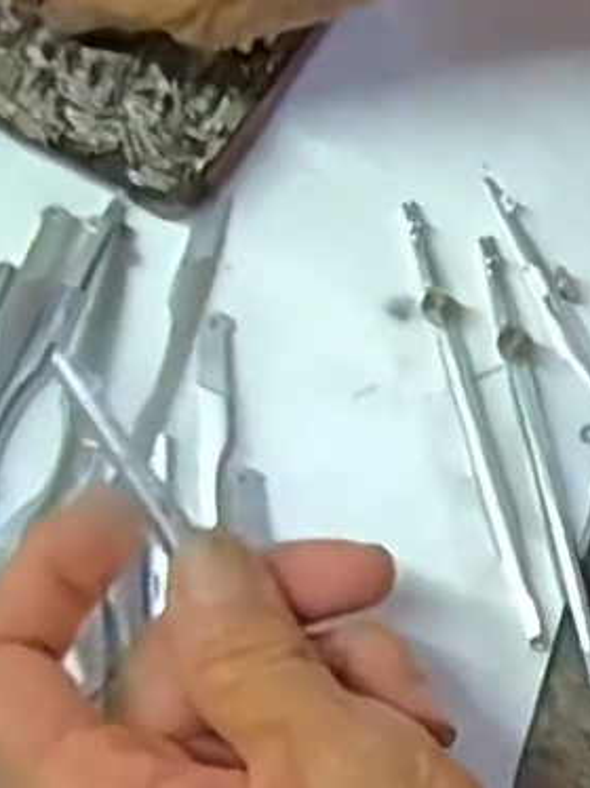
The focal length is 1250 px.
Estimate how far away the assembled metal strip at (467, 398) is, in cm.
26.6
